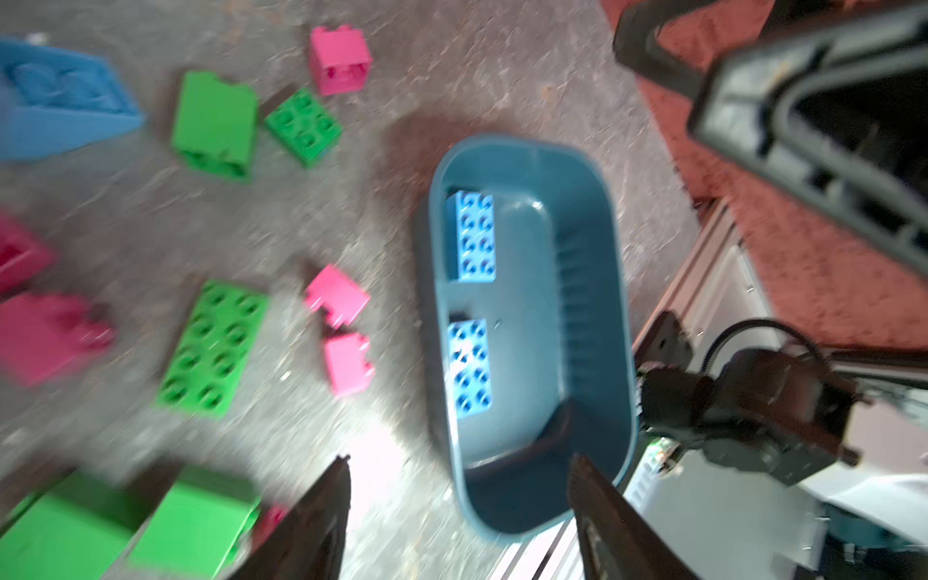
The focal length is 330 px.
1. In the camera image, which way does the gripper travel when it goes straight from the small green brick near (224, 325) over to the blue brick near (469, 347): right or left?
Right.
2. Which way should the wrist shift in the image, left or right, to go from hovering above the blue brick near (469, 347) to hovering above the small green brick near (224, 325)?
Left.
